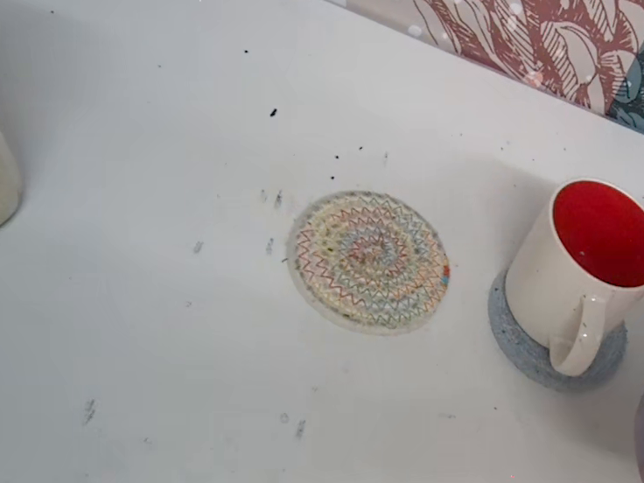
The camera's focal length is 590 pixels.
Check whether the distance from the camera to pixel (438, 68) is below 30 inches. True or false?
true
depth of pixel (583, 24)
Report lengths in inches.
21 inches
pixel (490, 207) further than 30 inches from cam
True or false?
false
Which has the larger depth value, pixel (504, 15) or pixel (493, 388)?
pixel (504, 15)
